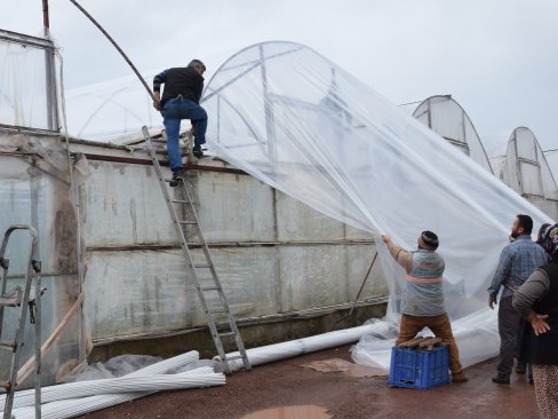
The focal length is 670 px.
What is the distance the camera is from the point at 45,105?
706 cm

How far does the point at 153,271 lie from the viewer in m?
8.02

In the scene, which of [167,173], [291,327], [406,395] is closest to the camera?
[406,395]

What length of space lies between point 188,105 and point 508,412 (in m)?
4.84

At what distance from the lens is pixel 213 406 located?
20.9ft

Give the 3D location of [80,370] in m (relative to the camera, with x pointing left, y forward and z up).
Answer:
(2.11, 6.96, -1.71)

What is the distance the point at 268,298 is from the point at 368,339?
5.04 feet

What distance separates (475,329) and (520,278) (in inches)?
56.0

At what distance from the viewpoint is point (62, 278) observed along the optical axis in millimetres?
7073

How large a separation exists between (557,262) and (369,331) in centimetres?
522

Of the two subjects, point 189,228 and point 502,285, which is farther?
point 189,228

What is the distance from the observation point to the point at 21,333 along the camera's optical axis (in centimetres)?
408

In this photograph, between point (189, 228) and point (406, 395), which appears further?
point (189, 228)

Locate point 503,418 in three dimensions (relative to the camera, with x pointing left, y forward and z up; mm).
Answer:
(-1896, 5766, -1767)

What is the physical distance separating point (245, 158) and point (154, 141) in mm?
1196

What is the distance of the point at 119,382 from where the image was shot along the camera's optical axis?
6.41 metres

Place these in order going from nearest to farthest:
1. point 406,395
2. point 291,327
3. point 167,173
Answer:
point 406,395 → point 167,173 → point 291,327

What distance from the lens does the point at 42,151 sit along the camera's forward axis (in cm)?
690

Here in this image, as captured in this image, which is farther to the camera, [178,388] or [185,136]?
[185,136]

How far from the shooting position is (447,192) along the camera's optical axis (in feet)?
25.7

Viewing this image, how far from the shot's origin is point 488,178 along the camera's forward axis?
8.23 metres

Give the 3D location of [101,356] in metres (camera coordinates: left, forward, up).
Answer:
(1.99, 7.34, -1.64)

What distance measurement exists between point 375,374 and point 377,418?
1.83m
